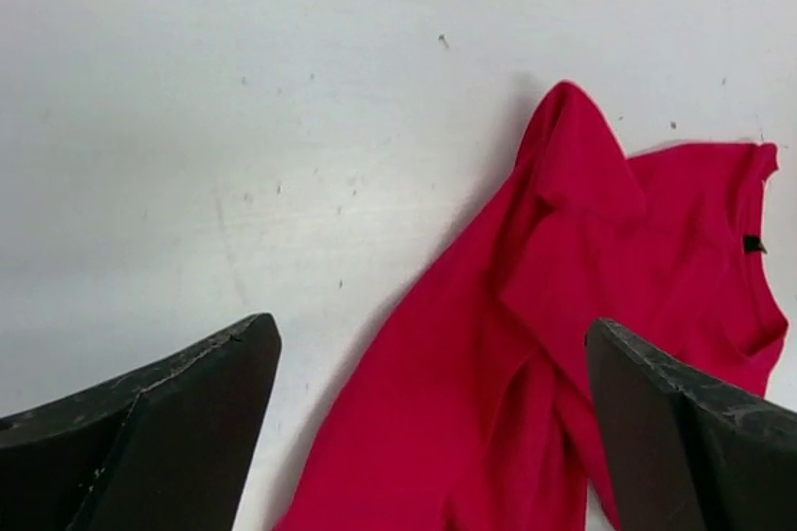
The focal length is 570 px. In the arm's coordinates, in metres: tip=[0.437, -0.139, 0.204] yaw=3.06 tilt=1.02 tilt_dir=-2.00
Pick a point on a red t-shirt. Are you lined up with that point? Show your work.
Red t-shirt: at (455, 455)
Going straight down, the gripper lands at: (281, 307)
Gap right in the picture ≈ 0.101 m
Gap up in the picture ≈ -0.090 m
Picture right, in the arm's axes = (cos(yaw), sin(yaw)) = (cos(3.06), sin(3.06)) = (-0.997, 0.082)
Picture up, in the arm's axes = (-sin(yaw), cos(yaw)) = (-0.082, -0.997)
Move = gap right × picture right + gap up × picture up = 0.101 × (-0.997, 0.082) + (-0.090) × (-0.082, -0.997) = (-0.093, 0.098) m
New position = tip + move = (0.437, -0.139) + (-0.093, 0.098) = (0.344, -0.041) m
Length of the move = √((-0.093)² + 0.098²) = 0.135 m
Lined up (within 0.02 m)? 0.135 ≥ 0.02, so no
